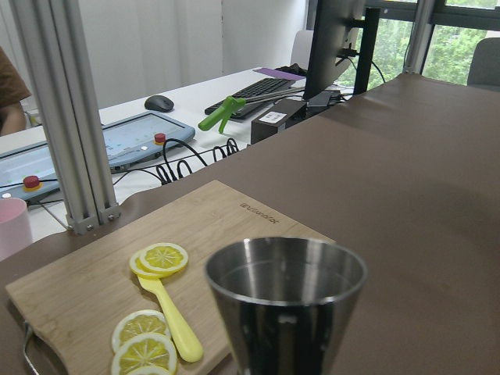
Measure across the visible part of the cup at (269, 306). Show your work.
Real span ≈ 7.3 cm
Endpoints: (217, 306), (354, 306)
Span in the image = 354 - 217 = 137 px
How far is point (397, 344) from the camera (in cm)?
37.9
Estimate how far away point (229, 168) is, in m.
0.690
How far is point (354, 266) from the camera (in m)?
0.219
